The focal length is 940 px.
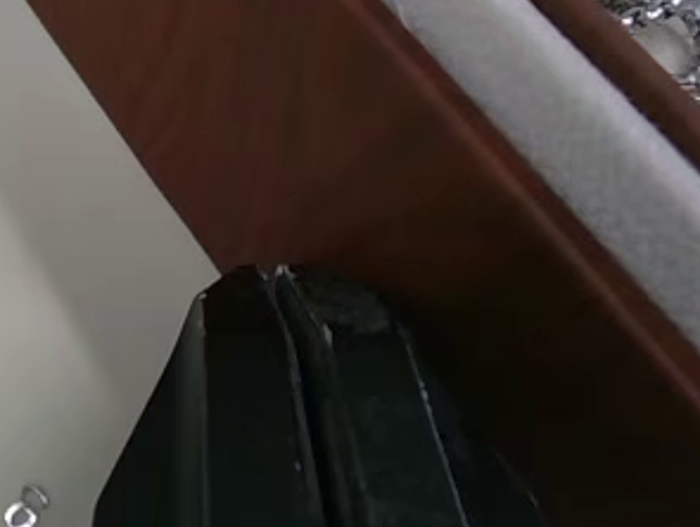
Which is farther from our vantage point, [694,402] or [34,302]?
[34,302]

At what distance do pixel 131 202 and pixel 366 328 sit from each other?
0.056 m

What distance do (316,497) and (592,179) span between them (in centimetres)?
3.1

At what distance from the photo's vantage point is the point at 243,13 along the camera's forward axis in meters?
0.089

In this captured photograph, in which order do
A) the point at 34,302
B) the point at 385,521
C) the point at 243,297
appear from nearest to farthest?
the point at 385,521
the point at 243,297
the point at 34,302

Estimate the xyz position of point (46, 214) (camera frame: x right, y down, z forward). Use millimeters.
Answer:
(-40, -6, 118)

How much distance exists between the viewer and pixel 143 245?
0.392 ft

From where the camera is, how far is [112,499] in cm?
6.7

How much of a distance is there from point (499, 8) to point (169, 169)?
0.190ft

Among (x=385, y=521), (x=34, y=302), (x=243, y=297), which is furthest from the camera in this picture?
(x=34, y=302)

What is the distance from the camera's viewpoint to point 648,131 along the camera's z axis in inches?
2.82

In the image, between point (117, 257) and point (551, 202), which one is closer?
point (551, 202)

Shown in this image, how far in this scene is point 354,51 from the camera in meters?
0.079

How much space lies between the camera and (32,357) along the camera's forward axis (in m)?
0.109

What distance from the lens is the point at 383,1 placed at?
0.256ft

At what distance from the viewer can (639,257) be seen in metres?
0.073

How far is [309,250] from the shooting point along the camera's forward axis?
3.72 inches

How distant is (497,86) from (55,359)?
0.209 feet

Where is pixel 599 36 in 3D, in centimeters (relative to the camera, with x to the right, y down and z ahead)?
(1.9, -1.7, 7.4)

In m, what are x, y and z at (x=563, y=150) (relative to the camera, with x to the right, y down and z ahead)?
(0.016, -0.009, 0.073)

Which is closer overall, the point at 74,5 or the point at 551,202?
the point at 551,202

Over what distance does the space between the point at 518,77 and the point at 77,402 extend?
0.065 m
